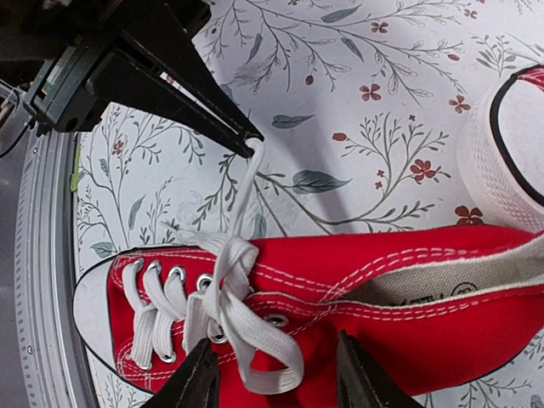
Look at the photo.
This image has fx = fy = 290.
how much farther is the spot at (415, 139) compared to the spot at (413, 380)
It's 63 mm farther away.

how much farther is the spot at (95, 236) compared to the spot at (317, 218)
It's 63 mm farther away.

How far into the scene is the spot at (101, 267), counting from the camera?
About 142 mm.

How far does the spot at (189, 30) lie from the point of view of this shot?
It's about 138 mm away.

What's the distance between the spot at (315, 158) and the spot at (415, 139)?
57 mm

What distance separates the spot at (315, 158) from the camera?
160 mm or so.

